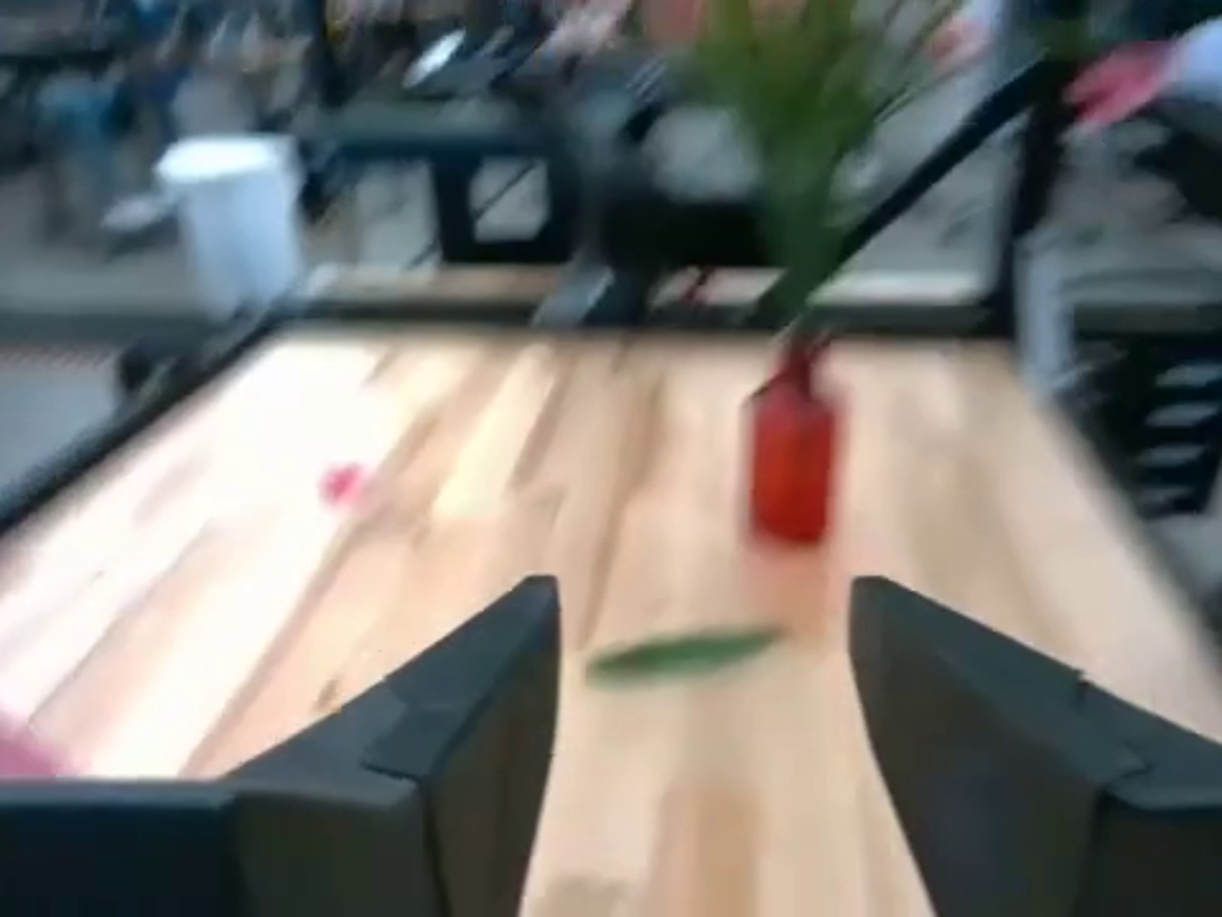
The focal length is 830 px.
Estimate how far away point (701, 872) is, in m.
0.33
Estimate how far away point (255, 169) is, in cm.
298.5
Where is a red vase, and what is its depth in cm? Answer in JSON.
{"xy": [793, 408], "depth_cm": 47.5}
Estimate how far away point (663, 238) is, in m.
0.78
